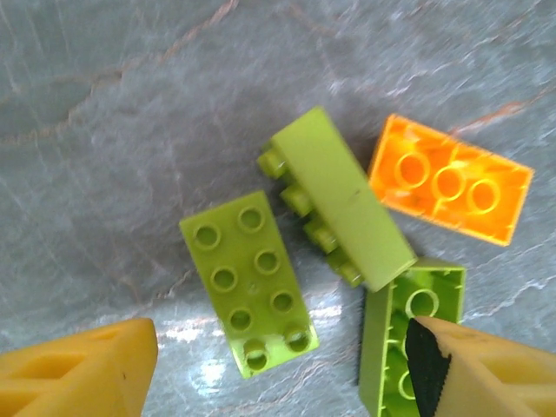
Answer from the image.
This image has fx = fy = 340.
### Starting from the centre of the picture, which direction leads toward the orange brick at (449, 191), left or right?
Right

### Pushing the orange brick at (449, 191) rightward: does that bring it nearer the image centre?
No

